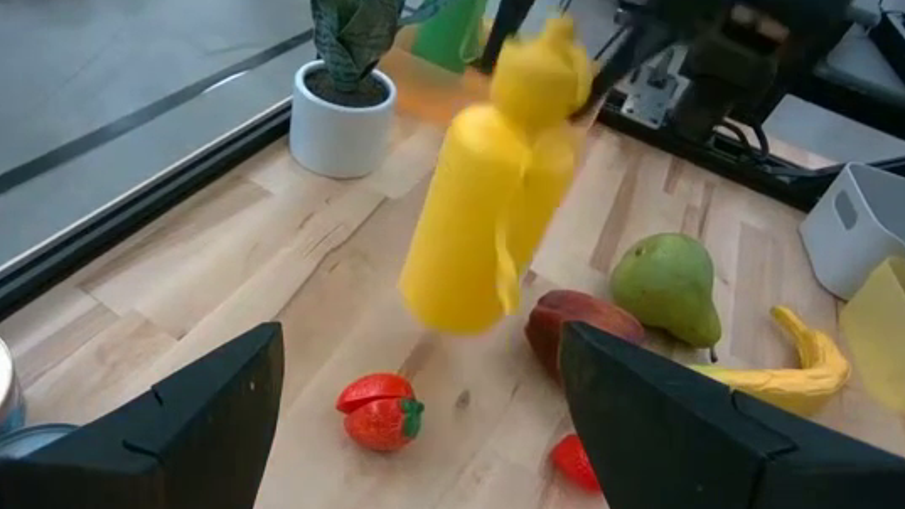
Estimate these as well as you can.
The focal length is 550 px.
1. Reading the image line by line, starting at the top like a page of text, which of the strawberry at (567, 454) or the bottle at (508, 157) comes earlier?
the bottle
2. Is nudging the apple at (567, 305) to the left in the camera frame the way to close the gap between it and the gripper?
yes
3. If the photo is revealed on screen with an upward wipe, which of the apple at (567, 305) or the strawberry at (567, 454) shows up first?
the strawberry
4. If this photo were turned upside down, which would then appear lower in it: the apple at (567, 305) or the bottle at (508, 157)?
the bottle
